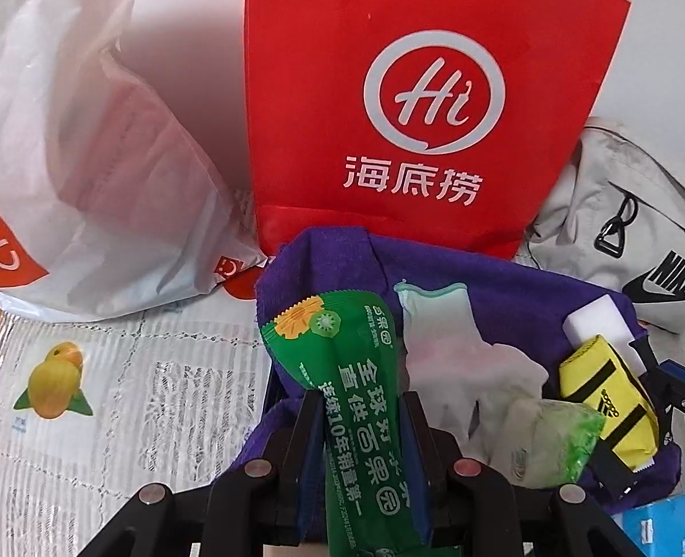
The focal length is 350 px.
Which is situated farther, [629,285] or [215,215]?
[629,285]

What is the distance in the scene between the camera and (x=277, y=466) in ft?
0.252

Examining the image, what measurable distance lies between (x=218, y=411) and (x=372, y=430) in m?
0.137

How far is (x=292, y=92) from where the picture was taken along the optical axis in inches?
7.40

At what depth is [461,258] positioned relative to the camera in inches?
10.67

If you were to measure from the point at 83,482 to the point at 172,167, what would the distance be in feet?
0.709

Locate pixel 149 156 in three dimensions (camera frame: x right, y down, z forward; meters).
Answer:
(-0.111, -0.073, 0.173)

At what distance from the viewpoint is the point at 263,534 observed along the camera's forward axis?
6.2 centimetres

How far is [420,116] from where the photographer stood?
7.68 inches

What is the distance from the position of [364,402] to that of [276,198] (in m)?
0.181

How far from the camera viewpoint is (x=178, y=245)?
0.219m

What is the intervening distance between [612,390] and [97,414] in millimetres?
383

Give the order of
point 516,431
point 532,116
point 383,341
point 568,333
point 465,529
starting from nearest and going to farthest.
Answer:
1. point 465,529
2. point 383,341
3. point 516,431
4. point 532,116
5. point 568,333

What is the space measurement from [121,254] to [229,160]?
0.546 ft

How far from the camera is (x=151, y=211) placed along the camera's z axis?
0.186m

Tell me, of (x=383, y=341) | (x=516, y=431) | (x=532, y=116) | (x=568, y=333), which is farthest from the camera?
(x=568, y=333)

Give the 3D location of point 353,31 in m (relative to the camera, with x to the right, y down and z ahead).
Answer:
(0.004, -0.134, 0.156)

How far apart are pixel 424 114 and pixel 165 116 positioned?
15.8 cm

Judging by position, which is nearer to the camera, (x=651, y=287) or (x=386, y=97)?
(x=386, y=97)

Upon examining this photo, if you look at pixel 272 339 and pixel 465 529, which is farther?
pixel 272 339

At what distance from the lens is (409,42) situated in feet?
0.521

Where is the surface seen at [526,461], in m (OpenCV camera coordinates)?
(0.101, 0.099, 0.155)

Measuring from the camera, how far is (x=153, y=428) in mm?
192
